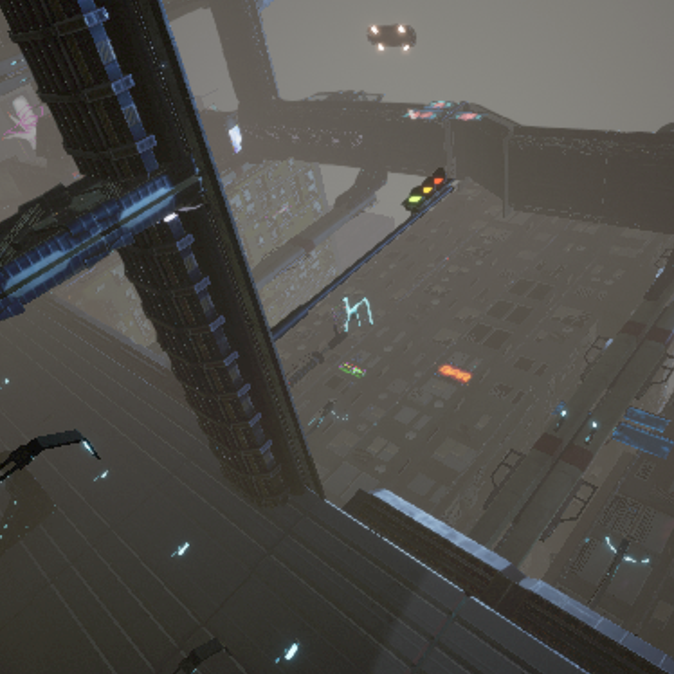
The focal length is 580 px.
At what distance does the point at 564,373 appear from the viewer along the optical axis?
41.7 m

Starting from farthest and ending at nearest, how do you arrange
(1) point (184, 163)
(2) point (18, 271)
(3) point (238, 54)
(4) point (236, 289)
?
(3) point (238, 54) → (4) point (236, 289) → (1) point (184, 163) → (2) point (18, 271)

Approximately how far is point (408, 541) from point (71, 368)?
2123cm

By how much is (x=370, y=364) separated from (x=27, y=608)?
87.9ft

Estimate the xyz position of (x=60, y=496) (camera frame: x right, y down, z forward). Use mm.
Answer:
(-12010, 6891, 23543)

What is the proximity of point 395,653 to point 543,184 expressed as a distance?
1205 inches

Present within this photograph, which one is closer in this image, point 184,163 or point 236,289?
point 184,163

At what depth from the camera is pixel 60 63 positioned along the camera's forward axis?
1155 centimetres

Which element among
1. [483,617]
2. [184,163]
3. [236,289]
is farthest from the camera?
[483,617]

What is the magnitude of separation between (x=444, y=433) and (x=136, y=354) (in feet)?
64.4

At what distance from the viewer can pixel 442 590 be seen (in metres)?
18.2

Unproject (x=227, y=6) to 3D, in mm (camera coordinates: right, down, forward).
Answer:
(-9869, -29261, 50021)

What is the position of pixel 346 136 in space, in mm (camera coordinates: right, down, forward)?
(528, -17123, 49570)

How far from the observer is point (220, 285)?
15639 millimetres

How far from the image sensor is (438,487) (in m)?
34.6

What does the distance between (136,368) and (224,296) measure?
55.6 feet

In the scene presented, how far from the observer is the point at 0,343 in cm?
3426

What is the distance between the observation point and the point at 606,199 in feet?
120

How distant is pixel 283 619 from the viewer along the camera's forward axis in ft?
60.2

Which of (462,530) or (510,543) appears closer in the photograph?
(510,543)

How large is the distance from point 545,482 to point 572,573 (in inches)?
217

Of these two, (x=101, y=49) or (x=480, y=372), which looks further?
(x=480, y=372)

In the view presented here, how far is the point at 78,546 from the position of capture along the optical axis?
21.4 m
